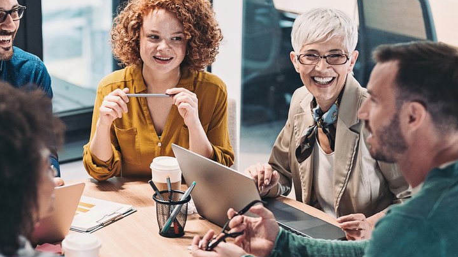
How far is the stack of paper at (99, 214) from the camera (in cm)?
227.9
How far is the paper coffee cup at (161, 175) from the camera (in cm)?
227.5
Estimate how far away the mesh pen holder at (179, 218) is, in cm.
211.7
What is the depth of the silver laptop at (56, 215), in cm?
198.0
